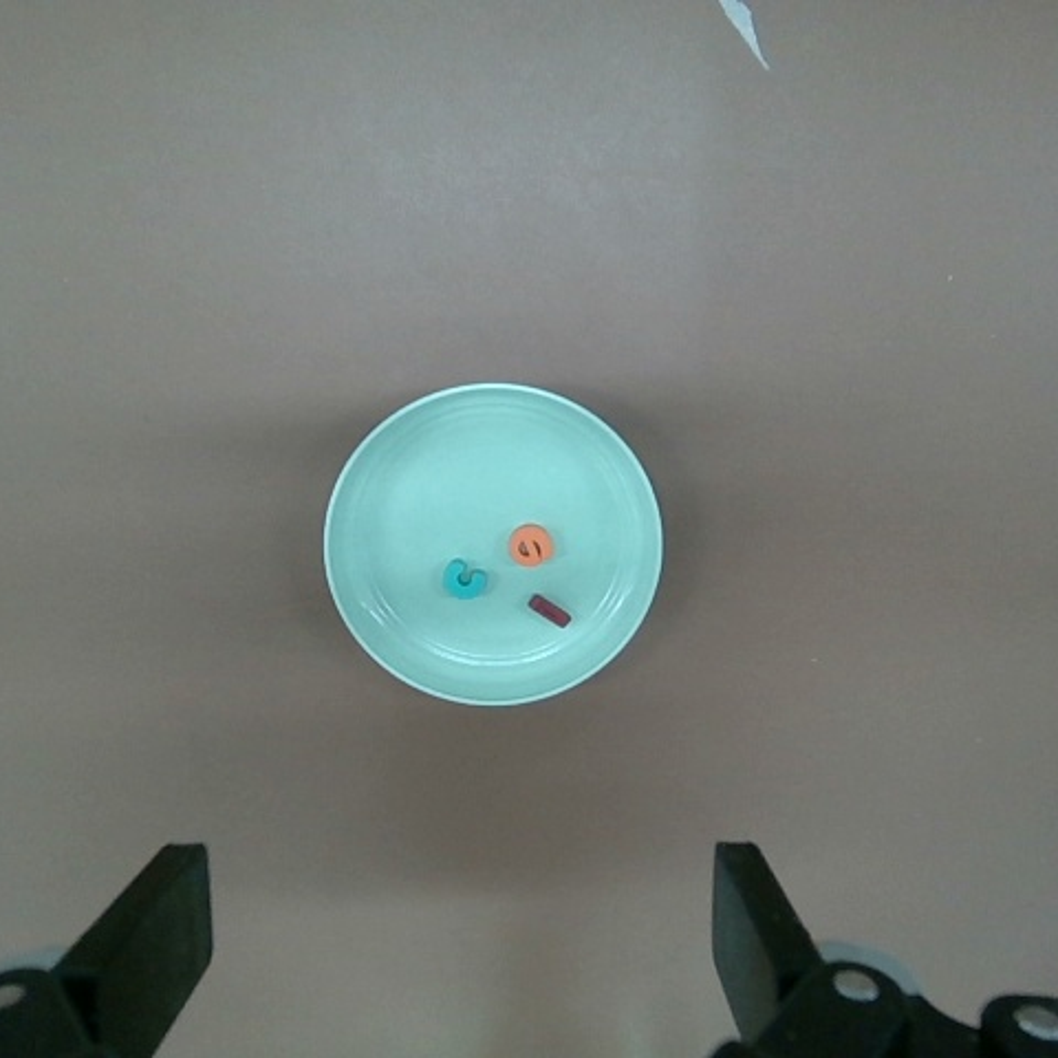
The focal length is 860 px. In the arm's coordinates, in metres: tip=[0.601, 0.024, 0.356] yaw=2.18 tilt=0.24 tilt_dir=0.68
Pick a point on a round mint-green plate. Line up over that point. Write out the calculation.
Round mint-green plate: at (470, 463)
Going straight down, the gripper lands at: (488, 451)
Gap right in the image ≈ -0.012 m
Gap up in the image ≈ -0.008 m
Image right, in the arm's axes = (cos(yaw), sin(yaw)) = (cos(2.18), sin(2.18)) = (-0.572, 0.820)
Image up, in the arm's axes = (-sin(yaw), cos(yaw)) = (-0.820, -0.572)
Move = gap right × image right + gap up × image up = -0.012 × (-0.572, 0.820) + (-0.008) × (-0.820, -0.572) = (0.013, -0.005) m
Goal = tip + move = (0.601, 0.024) + (0.013, -0.005) = (0.614, 0.019) m
Distance to move = √(0.013² + (-0.005)²) = 0.014 m
Already lined up (within 0.02 m)? 0.014 < 0.02, so yes
